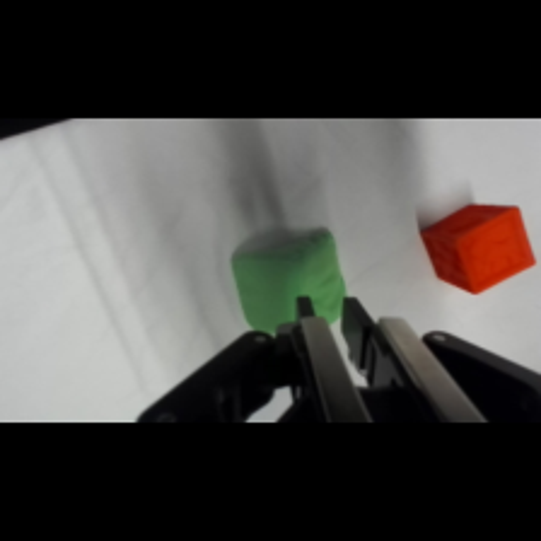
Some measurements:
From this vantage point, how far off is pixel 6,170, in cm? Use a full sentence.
From the lens, pixel 6,170 is about 24.7 centimetres away.
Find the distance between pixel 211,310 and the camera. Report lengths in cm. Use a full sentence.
Looking through the camera, pixel 211,310 is about 29.0 centimetres away.
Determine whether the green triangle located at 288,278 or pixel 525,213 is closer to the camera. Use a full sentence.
Of pixel 525,213 and the green triangle located at 288,278, the one nearer the lens is the green triangle located at 288,278.
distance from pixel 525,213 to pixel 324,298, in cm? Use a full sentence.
distance from pixel 525,213 to pixel 324,298 is roughly 22.3 centimetres
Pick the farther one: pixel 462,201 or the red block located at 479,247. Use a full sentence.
Of pixel 462,201 and the red block located at 479,247, the one sitting further away is pixel 462,201.
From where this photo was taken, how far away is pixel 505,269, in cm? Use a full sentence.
Relative to the camera, pixel 505,269 sits at a depth of 24.8 centimetres.
